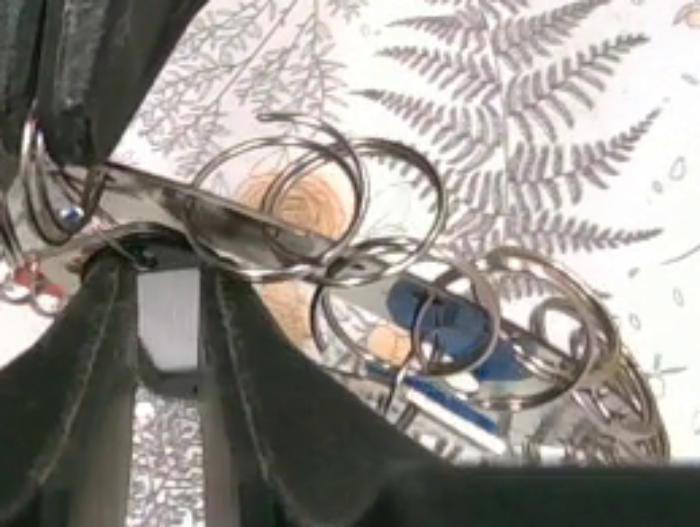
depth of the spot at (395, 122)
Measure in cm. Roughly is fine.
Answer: It's 38cm away.
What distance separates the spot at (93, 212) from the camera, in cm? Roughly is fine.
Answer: Depth: 13cm.
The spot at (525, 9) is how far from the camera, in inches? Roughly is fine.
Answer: I'd say 15in.
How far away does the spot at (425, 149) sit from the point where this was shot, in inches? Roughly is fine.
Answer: 15in from the camera.
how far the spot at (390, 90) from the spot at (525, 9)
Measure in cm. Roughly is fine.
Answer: Estimated: 6cm.
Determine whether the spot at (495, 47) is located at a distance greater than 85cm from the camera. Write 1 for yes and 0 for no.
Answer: 0
